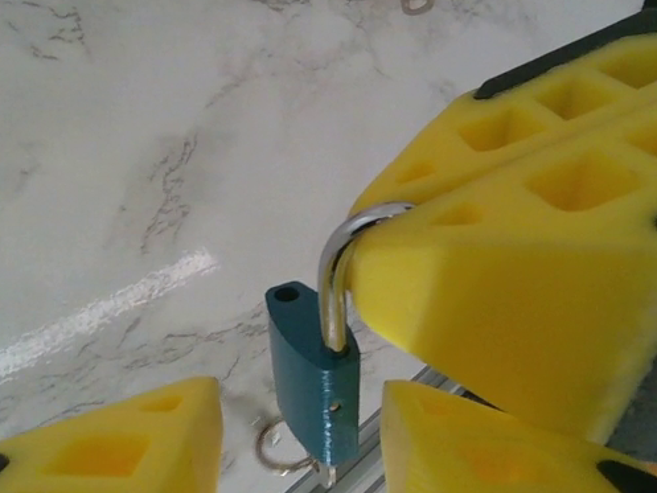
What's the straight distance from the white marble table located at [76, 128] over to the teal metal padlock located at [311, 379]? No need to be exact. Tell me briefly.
110 mm or so.
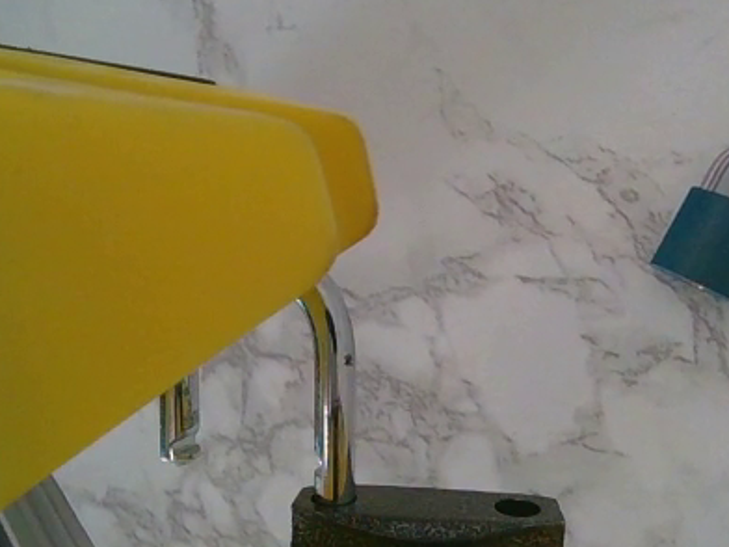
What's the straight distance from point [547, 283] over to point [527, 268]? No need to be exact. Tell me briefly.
9 mm or so.
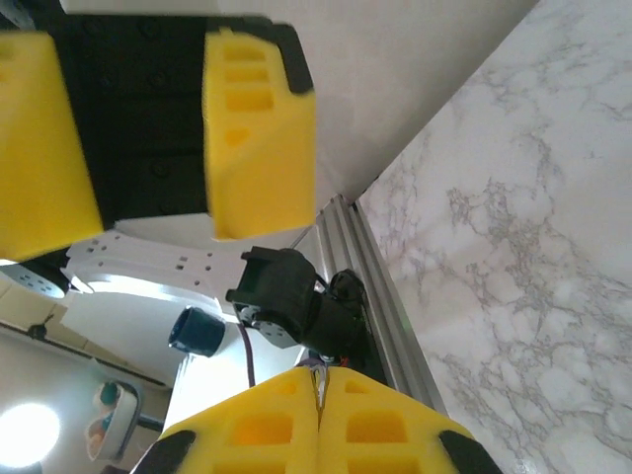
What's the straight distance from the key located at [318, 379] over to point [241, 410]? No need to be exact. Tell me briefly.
19 mm or so.
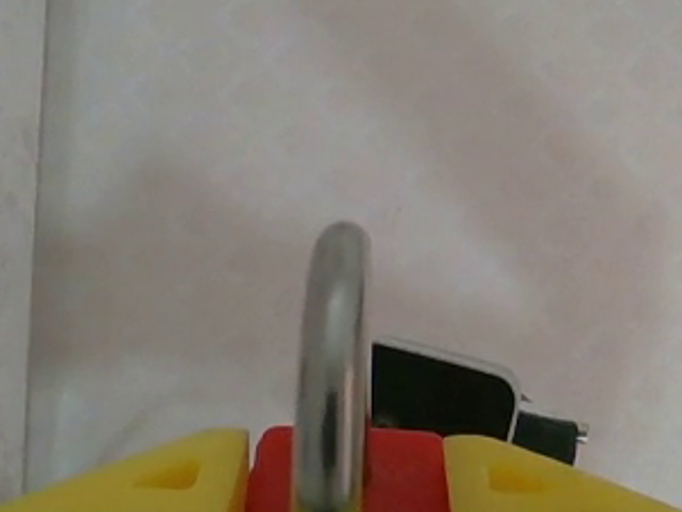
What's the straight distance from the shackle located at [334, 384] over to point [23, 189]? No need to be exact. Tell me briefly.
580 mm or so.
